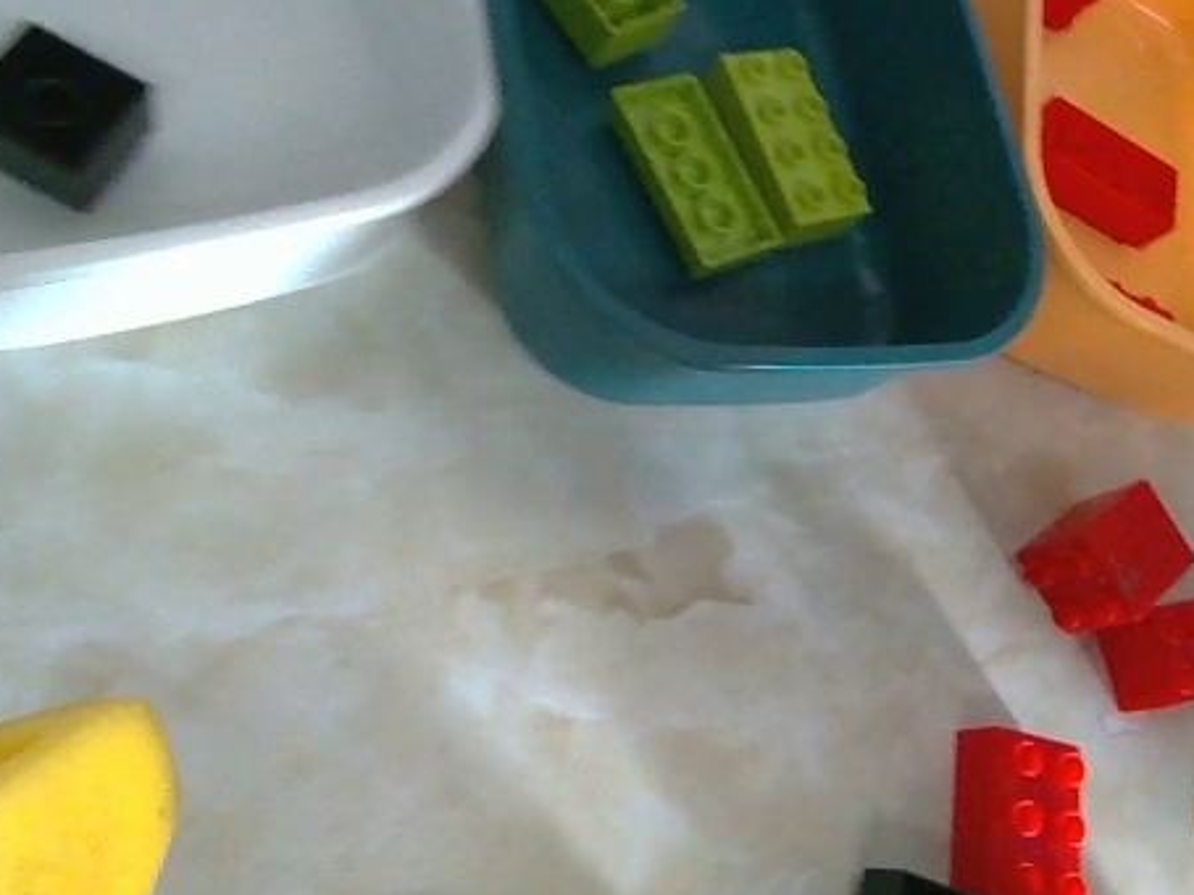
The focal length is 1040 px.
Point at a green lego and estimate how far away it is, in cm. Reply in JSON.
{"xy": [769, 103], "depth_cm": 33.7}
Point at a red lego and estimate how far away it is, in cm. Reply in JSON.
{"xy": [1113, 551], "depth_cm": 32.1}
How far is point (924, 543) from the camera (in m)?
0.332
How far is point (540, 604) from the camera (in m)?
0.275
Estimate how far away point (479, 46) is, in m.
0.249
